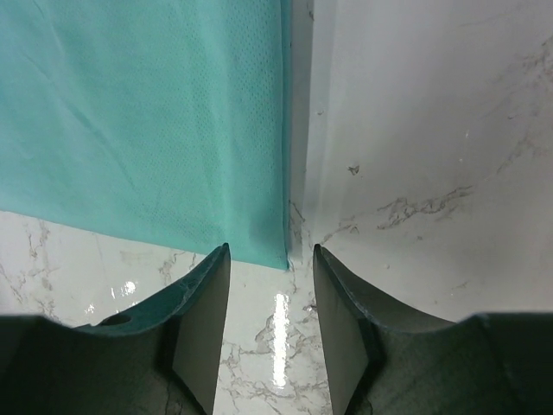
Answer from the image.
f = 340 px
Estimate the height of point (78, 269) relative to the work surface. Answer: It's 0.000 m up.
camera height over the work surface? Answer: It's 0.142 m up.
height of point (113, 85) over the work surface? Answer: It's 0.019 m up.
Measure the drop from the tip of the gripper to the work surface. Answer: The drop is 0.026 m.
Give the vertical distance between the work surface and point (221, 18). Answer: Its height is 0.016 m.
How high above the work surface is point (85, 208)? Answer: It's 0.022 m up.
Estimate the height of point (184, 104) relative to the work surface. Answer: Its height is 0.016 m.
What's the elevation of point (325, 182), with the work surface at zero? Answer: It's 0.000 m up.
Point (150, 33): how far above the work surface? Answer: It's 0.018 m up.
